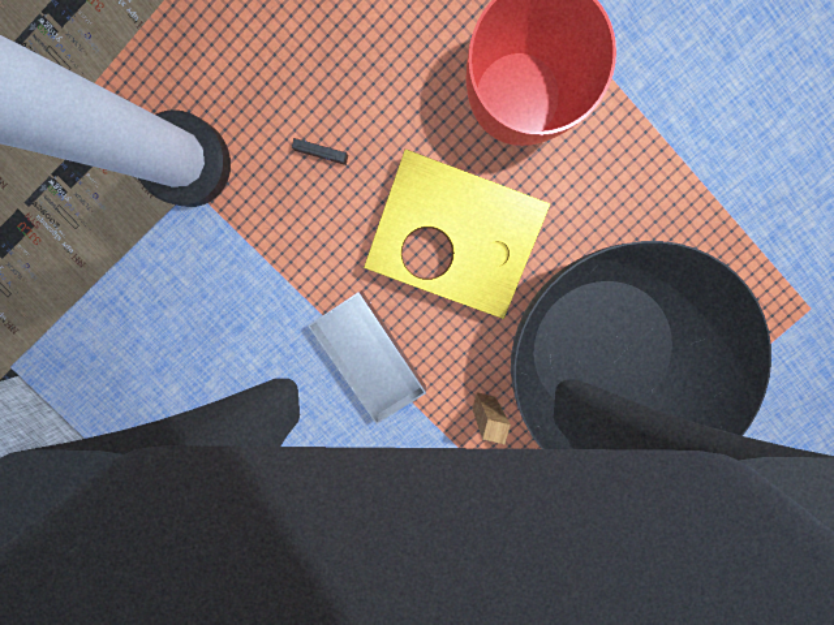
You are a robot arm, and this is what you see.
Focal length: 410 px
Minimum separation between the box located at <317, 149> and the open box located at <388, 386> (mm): 129
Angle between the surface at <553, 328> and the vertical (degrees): 90
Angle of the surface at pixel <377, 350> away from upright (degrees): 90
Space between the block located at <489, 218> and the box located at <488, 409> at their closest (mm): 89
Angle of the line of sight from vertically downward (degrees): 8
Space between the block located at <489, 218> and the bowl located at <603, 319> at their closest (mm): 17
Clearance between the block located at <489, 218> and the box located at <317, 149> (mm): 55
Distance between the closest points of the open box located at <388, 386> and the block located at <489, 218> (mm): 25
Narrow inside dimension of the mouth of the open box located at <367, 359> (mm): 59
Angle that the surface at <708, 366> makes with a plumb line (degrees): 33
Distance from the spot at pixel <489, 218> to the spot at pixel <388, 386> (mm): 206
